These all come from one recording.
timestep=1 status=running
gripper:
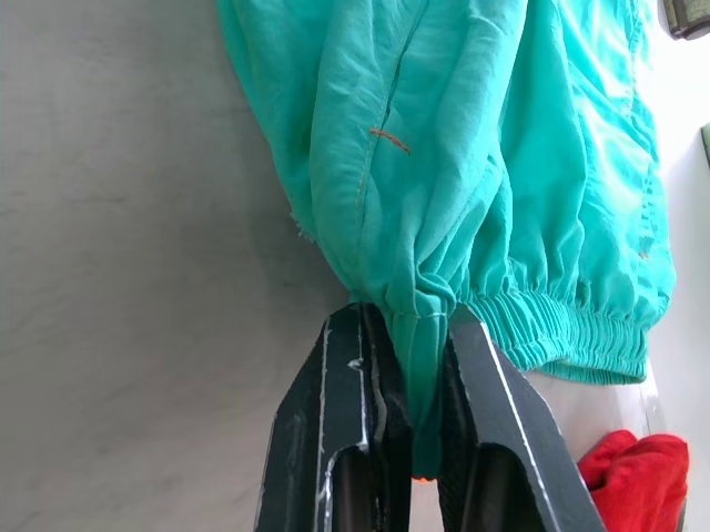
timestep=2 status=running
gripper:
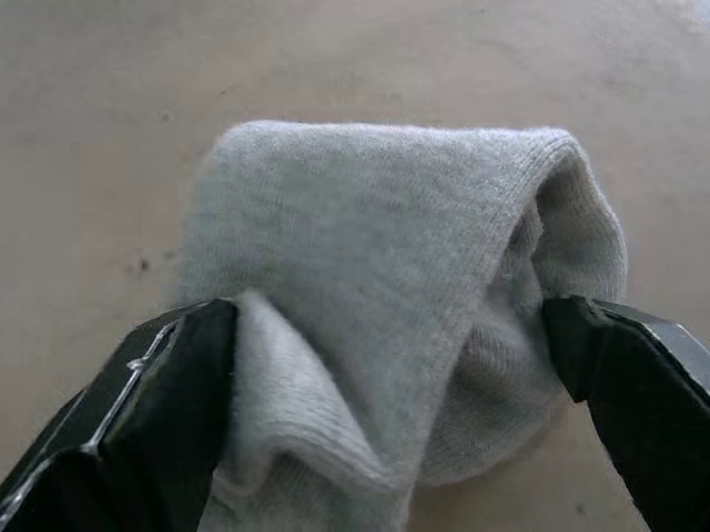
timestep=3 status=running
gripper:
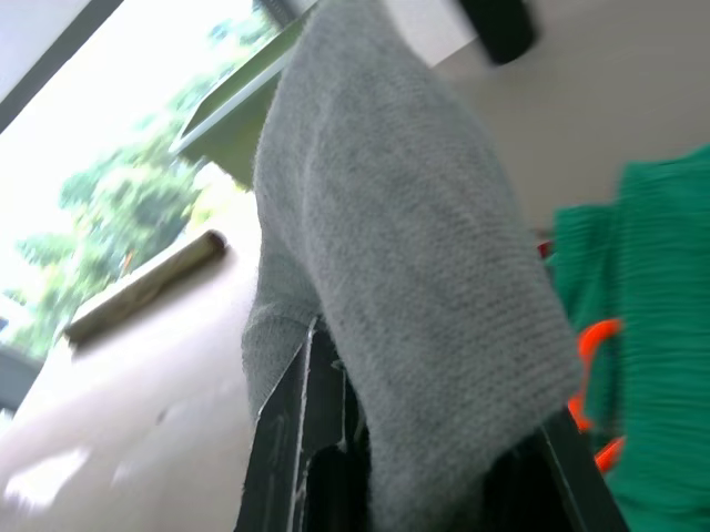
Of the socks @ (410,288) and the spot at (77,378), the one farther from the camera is the spot at (77,378).
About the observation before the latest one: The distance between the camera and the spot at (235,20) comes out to 16 centimetres.
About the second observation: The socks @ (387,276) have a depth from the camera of 9 centimetres.
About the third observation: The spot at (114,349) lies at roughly 59 centimetres from the camera.
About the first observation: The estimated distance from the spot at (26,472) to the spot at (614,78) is 28 centimetres.
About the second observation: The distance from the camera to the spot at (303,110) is 14 centimetres.
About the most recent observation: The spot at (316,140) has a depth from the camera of 7 centimetres.
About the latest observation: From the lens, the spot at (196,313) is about 49 centimetres away.
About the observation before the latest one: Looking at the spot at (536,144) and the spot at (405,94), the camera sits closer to the spot at (536,144).
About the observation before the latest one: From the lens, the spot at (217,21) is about 16 centimetres away.
